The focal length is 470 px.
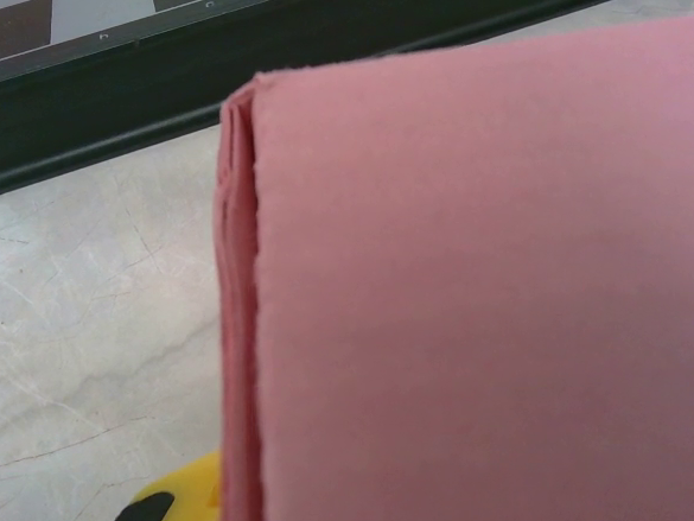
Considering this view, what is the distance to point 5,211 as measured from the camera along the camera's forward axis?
17.8 cm

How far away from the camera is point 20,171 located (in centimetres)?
18.2

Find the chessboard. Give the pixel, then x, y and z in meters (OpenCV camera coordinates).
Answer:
(77, 25), at (-0.101, -0.088, 0.171)

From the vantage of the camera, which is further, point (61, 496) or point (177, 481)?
point (61, 496)

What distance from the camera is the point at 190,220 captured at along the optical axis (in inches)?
6.55

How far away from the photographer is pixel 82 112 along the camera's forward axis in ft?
0.571

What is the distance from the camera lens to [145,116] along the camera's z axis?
184mm

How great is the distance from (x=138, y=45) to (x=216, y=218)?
2.69 inches

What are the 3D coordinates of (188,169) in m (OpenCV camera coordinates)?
(-0.062, -0.036, 0.181)

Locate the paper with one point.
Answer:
(481, 311)

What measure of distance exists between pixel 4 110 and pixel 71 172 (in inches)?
1.23

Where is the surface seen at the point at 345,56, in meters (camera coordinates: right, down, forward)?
(-0.001, -0.084, 0.193)

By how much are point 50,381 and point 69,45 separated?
11.8cm

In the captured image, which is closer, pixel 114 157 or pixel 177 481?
pixel 177 481

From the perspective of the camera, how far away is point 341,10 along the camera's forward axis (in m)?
0.178

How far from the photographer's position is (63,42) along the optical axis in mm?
165

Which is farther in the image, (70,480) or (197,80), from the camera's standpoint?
(197,80)

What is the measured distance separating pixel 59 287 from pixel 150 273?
0.106 feet

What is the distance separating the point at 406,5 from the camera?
18.5 centimetres
